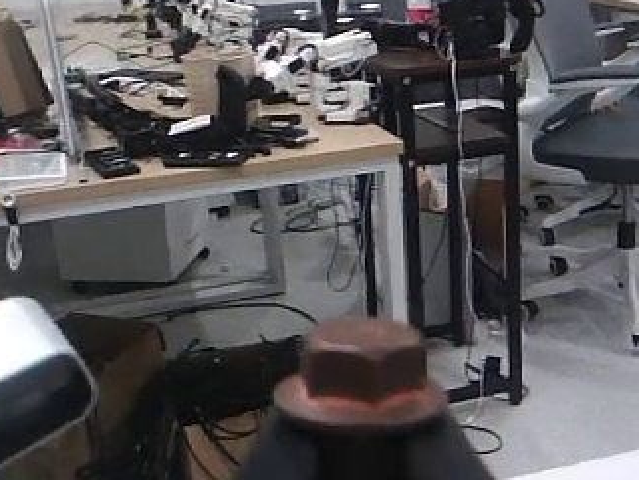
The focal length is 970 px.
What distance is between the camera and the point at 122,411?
208.7 cm

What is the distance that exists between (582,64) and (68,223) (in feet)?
5.17

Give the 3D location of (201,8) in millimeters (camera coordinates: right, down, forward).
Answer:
(-357, -700, 2946)

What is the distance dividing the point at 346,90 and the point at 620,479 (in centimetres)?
129.1

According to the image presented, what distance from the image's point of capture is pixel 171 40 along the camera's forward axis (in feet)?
9.93

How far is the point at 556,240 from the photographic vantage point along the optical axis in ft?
10.27

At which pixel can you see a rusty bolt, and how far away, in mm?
[360,373], 106 mm

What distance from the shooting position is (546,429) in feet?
7.08

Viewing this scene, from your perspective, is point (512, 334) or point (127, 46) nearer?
point (512, 334)

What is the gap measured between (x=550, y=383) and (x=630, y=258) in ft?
1.79

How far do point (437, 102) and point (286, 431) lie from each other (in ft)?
6.88

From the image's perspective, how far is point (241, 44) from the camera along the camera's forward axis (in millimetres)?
2596

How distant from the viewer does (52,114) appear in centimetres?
210.7

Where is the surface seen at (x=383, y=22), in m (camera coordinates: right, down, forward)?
(0.142, -0.477, 2.121)

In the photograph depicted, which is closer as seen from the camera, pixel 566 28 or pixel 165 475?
pixel 165 475

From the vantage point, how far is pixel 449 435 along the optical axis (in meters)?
0.11

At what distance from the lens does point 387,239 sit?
6.172ft

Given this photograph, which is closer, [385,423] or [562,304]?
[385,423]
